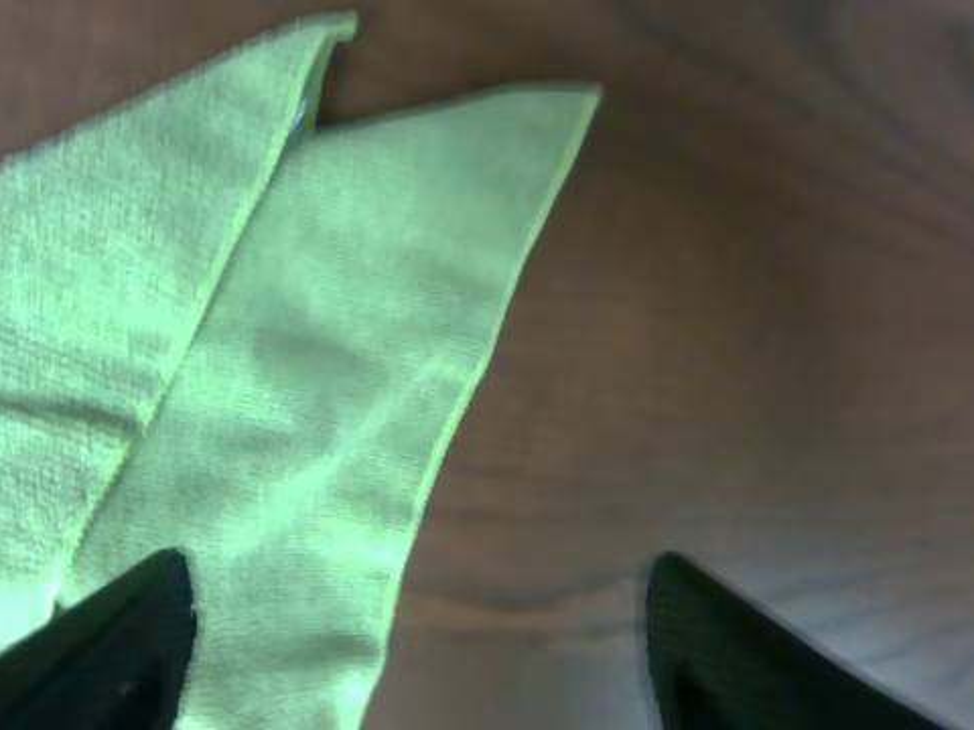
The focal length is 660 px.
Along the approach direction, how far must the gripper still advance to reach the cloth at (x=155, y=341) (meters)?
0.114 m
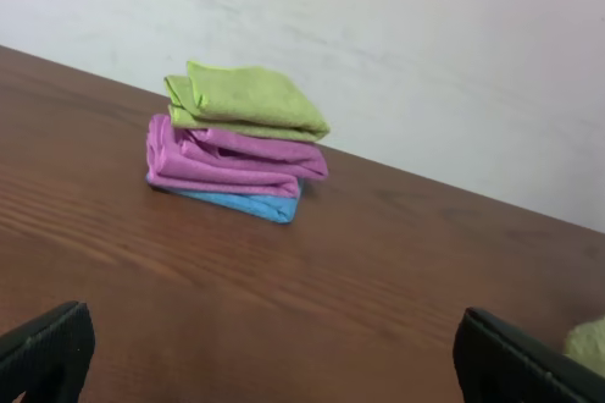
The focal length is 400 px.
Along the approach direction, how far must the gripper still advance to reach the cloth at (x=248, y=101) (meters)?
0.311 m
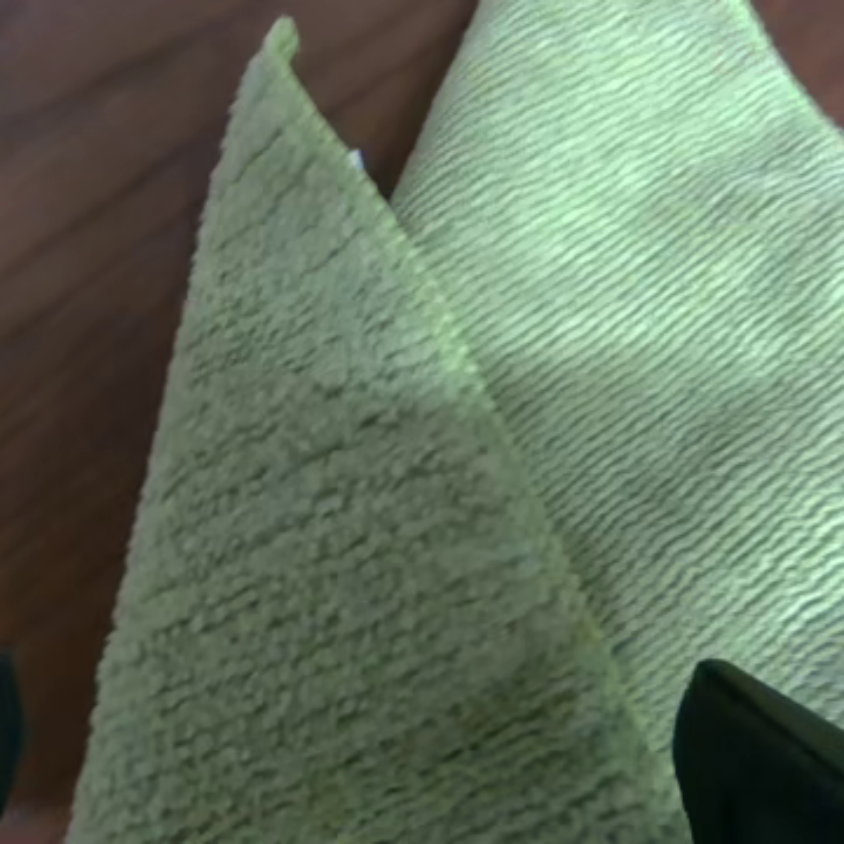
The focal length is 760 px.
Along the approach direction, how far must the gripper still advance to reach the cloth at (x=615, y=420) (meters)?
0.039 m
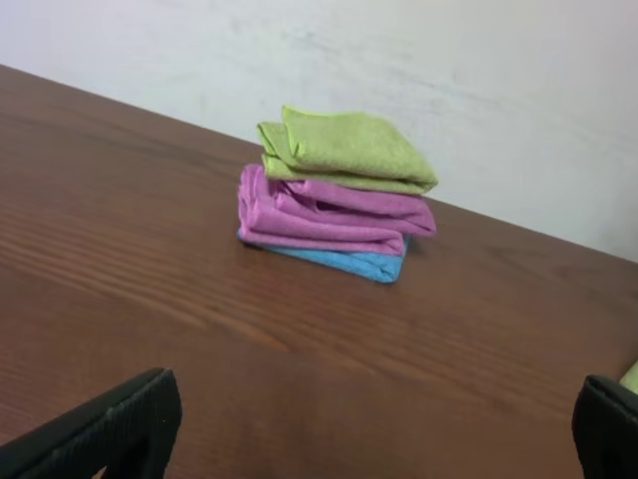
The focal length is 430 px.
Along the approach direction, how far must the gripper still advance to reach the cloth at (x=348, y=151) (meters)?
0.311 m
